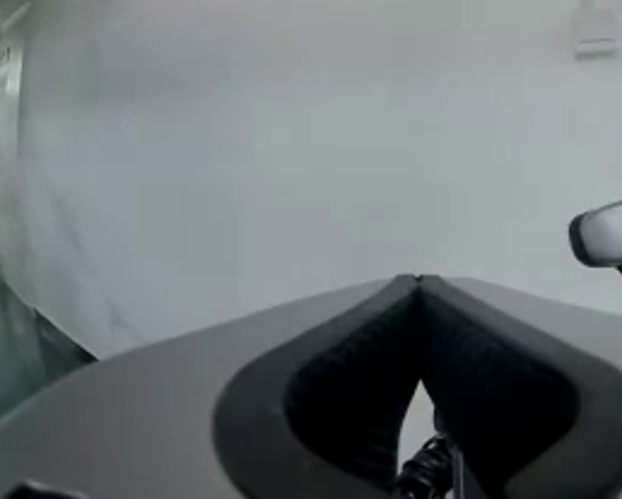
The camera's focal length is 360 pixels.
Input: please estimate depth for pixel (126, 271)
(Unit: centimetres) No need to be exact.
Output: 150 cm
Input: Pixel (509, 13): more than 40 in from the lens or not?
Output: no
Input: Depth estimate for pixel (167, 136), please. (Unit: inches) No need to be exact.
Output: 47 in
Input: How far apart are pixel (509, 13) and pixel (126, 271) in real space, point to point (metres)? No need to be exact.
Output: 1.58 m
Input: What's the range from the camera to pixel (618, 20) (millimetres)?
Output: 433 mm
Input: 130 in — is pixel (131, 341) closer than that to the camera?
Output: yes
